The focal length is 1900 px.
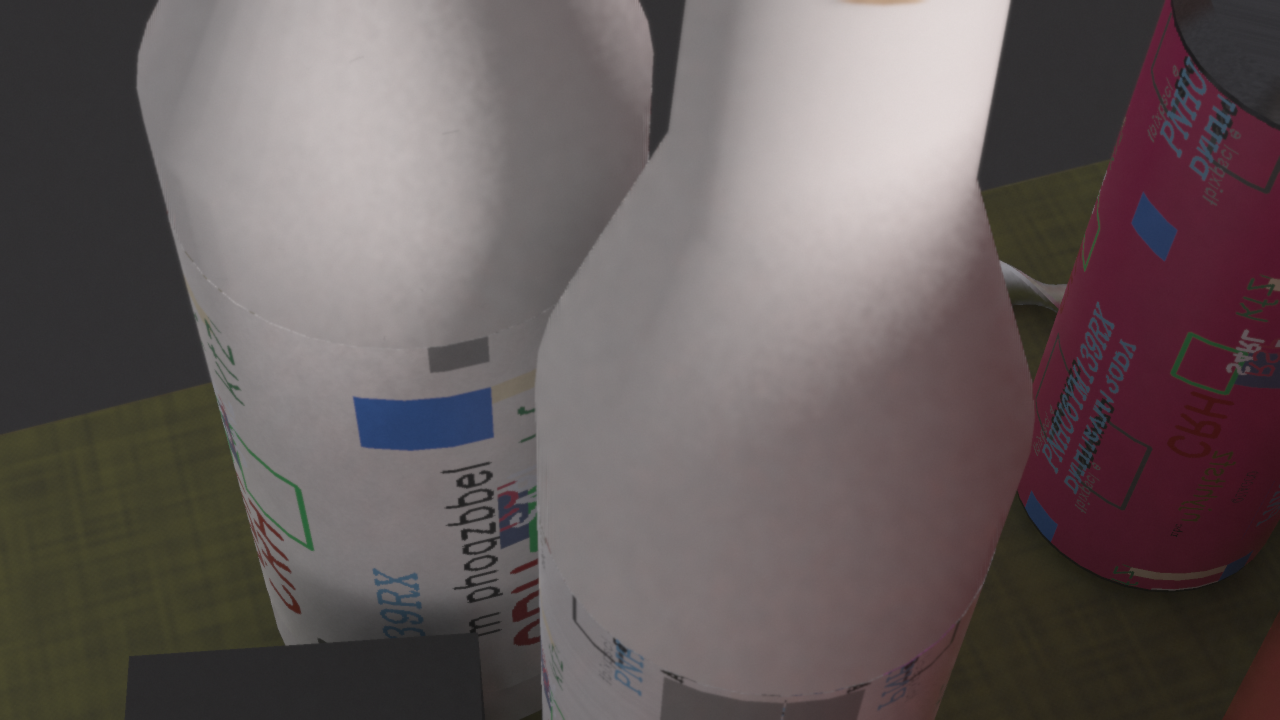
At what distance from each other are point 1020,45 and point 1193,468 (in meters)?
1.332

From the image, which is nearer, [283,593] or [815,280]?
[815,280]

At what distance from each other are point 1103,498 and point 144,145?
1277 millimetres

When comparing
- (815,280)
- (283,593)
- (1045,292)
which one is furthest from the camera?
(1045,292)

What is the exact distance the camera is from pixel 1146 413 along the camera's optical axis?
1.068ft

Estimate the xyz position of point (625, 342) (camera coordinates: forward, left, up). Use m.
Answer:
(0.204, 0.002, 0.002)

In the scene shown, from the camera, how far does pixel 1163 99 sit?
0.285 meters

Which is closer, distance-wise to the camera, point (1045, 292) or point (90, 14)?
point (1045, 292)

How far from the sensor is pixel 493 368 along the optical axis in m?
0.259

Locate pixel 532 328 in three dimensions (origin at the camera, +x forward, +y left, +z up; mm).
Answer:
(256, 15, 4)

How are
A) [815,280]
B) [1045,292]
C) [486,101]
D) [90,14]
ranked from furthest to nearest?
[90,14] > [1045,292] > [486,101] > [815,280]

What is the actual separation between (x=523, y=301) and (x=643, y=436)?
0.050m

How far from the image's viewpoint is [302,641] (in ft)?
1.114

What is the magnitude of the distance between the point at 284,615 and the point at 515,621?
4.7cm

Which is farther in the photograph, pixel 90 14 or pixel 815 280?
pixel 90 14

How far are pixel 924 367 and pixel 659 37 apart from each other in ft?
4.706

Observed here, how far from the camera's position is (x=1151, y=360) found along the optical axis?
31.6cm

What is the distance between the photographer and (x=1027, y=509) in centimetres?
37.4

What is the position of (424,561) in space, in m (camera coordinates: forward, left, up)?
(0.296, 0.034, -0.031)

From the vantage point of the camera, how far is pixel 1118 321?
318mm

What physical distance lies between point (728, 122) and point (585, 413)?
49 mm

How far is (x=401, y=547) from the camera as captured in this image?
0.962ft

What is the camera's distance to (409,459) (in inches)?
10.73
